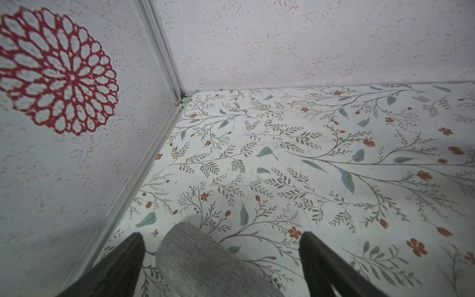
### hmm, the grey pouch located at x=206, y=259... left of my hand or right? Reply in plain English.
That's left.

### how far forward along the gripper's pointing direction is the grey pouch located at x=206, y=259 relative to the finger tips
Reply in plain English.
Something like 0.049 m.

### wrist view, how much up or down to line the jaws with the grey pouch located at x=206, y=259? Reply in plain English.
Moving 0.100 m down aligns it.

